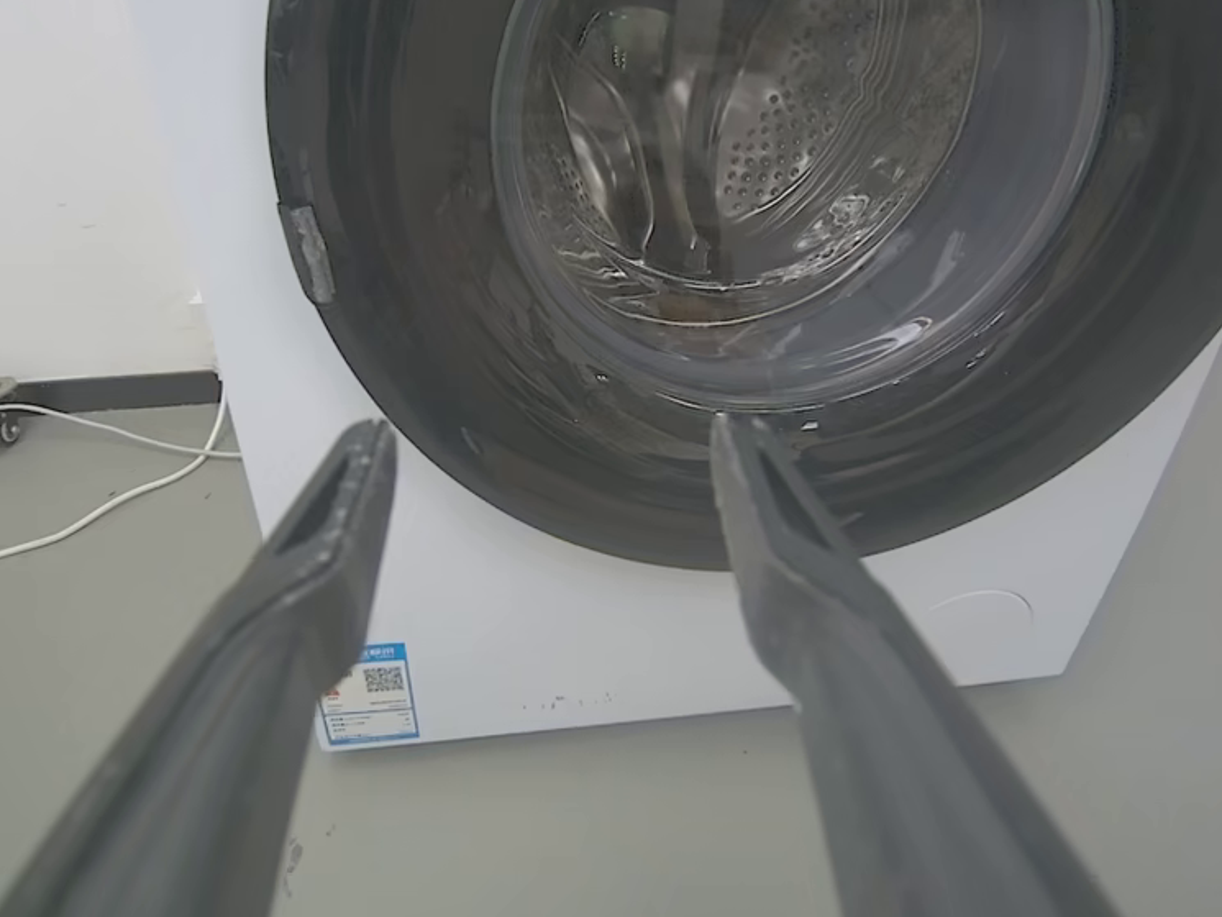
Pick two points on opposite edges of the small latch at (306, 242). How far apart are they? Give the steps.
True size ≈ 4.9 cm
Opposite edges: (294, 203), (326, 303)
Size in pixels = √((326 - 294)² + (303 - 203)²) = 105 px
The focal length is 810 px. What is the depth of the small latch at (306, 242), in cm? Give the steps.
Distance = focal length · true size / size in pixels = 810 · 4.9 / 105 = 37.8 cm
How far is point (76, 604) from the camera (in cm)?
83.7
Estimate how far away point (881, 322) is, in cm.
48.8
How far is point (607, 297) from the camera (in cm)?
47.8
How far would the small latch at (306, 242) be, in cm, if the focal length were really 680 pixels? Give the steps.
Distance = focal length · true size / size in pixels = 680 · 4.9 / 105 = 31.7 cm
